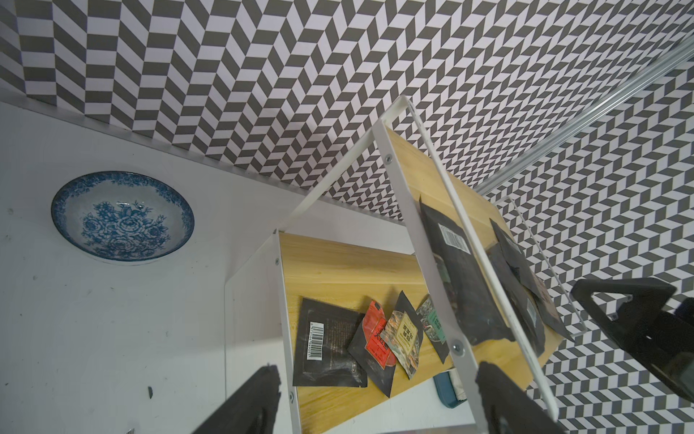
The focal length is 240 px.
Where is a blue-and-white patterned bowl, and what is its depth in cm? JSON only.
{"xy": [119, 214], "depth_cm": 30.9}
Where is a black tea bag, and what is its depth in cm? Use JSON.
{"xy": [326, 365], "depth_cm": 25.1}
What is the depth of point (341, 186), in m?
0.648
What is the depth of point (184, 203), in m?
0.333
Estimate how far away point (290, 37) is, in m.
0.343
